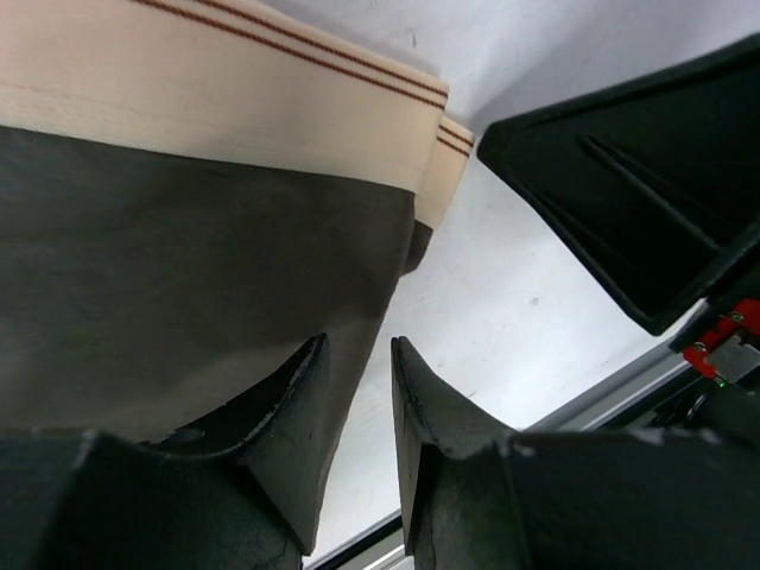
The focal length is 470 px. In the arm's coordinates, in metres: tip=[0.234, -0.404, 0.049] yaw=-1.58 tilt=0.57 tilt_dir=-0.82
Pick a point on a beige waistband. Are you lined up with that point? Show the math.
Beige waistband: at (230, 82)
Going straight down, the gripper lands at: (335, 307)
Gap right in the image ≈ -0.027 m
Gap up in the image ≈ 0.077 m
Image right, in the arm's axes = (cos(yaw), sin(yaw)) = (cos(-1.58), sin(-1.58)) = (-0.009, -1.000)
Image up, in the arm's axes = (-sin(yaw), cos(yaw)) = (1.000, -0.009)
Move = gap right * image right + gap up * image up = -0.027 * (-0.009, -1.000) + 0.077 * (1.000, -0.009) = (0.077, 0.026) m
Target = tip + move = (0.234, -0.404) + (0.077, 0.026) = (0.311, -0.378) m
Length of the move = sqrt(0.077^2 + 0.026^2) = 0.081 m
Lined up (within 0.02 m)? 0.081 >= 0.02, so no
